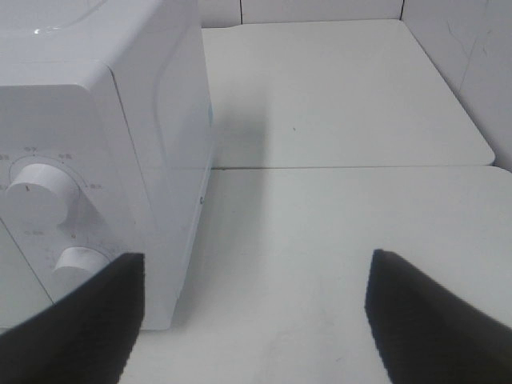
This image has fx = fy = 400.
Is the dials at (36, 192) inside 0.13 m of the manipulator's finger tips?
no
